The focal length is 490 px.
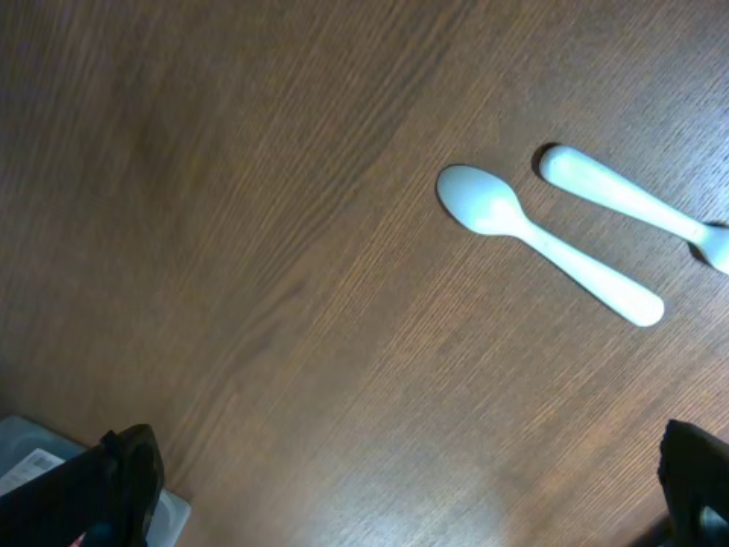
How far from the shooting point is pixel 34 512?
67 mm

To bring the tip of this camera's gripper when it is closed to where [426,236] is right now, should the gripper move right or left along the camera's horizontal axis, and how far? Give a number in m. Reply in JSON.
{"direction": "right", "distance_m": 0.032}

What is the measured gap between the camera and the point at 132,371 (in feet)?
1.233

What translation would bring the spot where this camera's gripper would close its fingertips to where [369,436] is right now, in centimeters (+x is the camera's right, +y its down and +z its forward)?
(-0.2, 8.5, 26.6)

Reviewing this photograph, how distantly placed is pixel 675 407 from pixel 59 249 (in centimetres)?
42.9

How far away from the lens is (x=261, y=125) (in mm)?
296

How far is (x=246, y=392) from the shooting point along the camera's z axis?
14.37 inches

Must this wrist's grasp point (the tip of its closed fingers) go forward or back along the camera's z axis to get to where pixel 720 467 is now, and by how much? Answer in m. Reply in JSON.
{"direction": "back", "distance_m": 0.021}

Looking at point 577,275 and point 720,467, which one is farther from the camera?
point 577,275

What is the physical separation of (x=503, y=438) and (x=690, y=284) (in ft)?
0.521

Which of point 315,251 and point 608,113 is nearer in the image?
point 608,113

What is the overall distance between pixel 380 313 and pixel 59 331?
0.239 m

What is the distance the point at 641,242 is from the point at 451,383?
0.150 m

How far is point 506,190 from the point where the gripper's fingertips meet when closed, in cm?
21.3

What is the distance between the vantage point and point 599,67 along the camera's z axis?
25.4 cm

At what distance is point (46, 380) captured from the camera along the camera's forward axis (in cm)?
39.4

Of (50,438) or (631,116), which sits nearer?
(631,116)

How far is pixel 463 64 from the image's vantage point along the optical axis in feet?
0.870

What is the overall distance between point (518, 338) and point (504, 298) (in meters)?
0.029

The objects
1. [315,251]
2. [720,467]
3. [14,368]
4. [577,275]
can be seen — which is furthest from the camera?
[14,368]

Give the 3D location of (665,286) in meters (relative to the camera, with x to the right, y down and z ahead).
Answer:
(0.184, 0.008, 0.287)

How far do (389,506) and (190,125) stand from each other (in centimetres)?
30.7

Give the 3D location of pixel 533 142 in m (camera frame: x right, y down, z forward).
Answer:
(0.096, -0.074, 0.272)

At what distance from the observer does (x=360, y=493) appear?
381 millimetres

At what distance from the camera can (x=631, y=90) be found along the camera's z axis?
25.4 cm

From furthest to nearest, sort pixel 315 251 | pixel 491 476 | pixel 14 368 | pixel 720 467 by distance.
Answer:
pixel 14 368
pixel 491 476
pixel 315 251
pixel 720 467

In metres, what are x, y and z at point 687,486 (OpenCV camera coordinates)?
(0.057, 0.038, 0.082)
